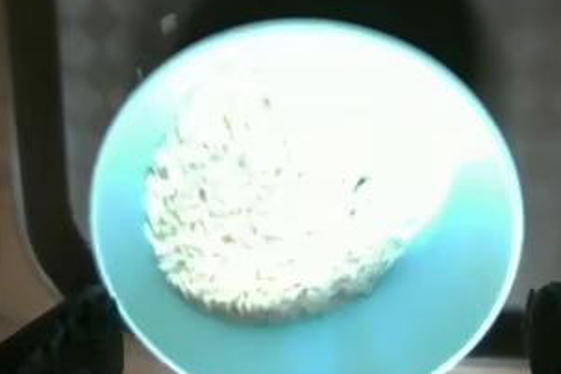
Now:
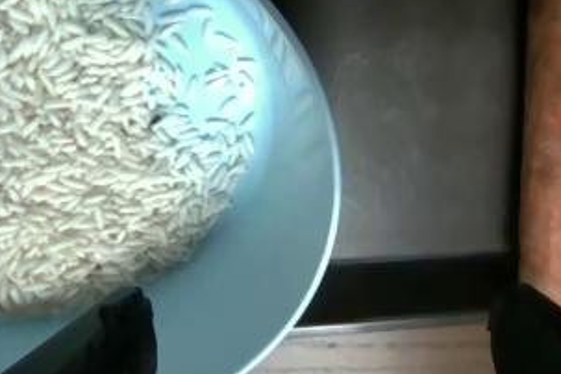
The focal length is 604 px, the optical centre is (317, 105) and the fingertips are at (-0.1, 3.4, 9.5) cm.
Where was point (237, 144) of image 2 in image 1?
[417, 206]
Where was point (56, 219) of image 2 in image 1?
[284, 250]
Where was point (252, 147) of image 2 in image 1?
[429, 209]
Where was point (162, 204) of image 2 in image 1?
[355, 247]
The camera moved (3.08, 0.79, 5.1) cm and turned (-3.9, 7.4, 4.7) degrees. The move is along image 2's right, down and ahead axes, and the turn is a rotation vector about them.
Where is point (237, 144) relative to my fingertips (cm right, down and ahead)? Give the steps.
Same point in image 1: (417, 206)
Lens distortion: small
Corrected for the turn = (417, 206) rotated by (3.9, -7.4, -4.7) degrees = (344, 158)
Parallax in x = 344 - 237 = 107 px
Pixels from centre = 344 - 317 = 27 px
Depth = (focal length · move right - pixels from centre · move ahead) / parallax = (604 · 3.08 - 27 · 5.1) / 107 = (1860.32 - 137.7) / 107 = 1722.62 / 107 = 16.1 cm
Right of the camera = (x - centre x) · depth / focal length = (237 - 317) · 16.1 / 604 = -2.1 cm
Down from the camera = (y - centre y) · depth / focal length = (144 - 105) · 16.1 / 604 = 1.0 cm
Offset = (right, down, depth) - fingertips = (-2.1, 1.0, 16.1) - (-0.1, 3.4, 9.5) = (-2.0, -2.4, 6.6) cm
Is that point where the fingertips would close? no
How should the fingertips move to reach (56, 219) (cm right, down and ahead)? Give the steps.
Same point in image 1: (284, 250)
Lens distortion: small
Corrected for the turn = (284, 250) rotated by (3.9, -7.4, -4.7) degrees = (216, 214)
Parallax in x = 216 - 56 = 160 px
Pixels from centre = 216 - 317 = -101 px
Depth = (focal length · move right - pixels from centre · move ahead) / parallax = (604 · 3.08 - (-101) · 5.1) / 160 = (1860.32 - (-515.1)) / 160 = 2375.42 / 160 = 14.8 cm
Right of the camera = (x - centre x) · depth / focal length = (56 - 317) · 14.8 / 604 = -6.4 cm
Down from the camera = (y - centre y) · depth / focal length = (219 - 105) · 14.8 / 604 = 2.8 cm
Offset = (right, down, depth) - fingertips = (-6.4, 2.8, 14.8) - (-0.1, 3.4, 9.5) = (-6.3, -0.6, 5.3) cm
Is that point where the fingertips would close? no
